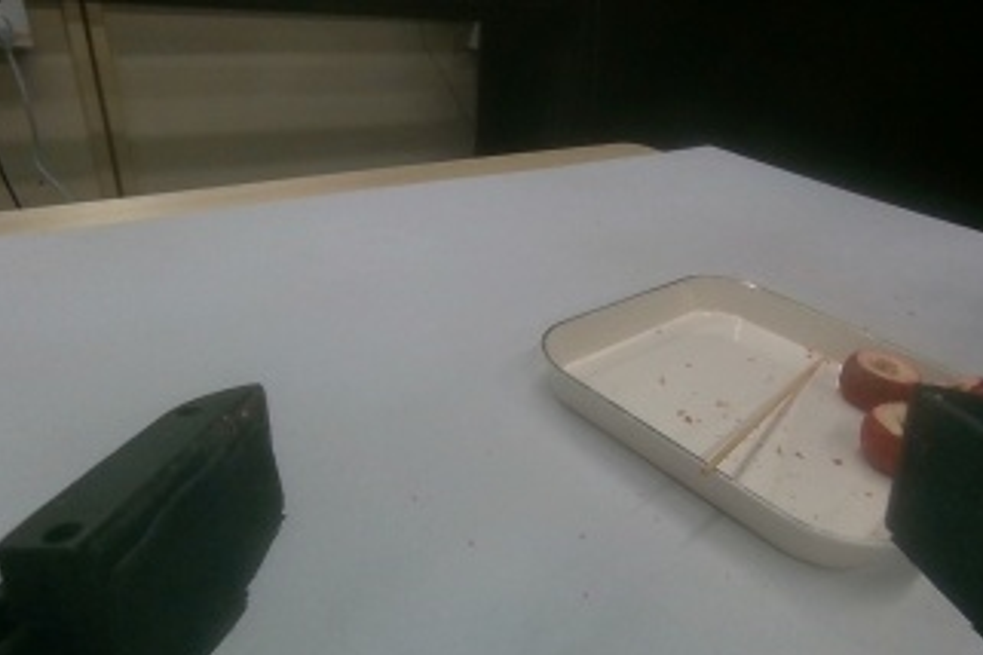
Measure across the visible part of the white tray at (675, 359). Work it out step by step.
Physical span ≈ 12.6 cm
Edges: (571, 321), (862, 459)
Apparent span = √((862 - 571)² + (459 - 321)²) = 322 px
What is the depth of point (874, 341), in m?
0.306
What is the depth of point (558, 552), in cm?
19.8
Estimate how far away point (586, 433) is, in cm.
25.0
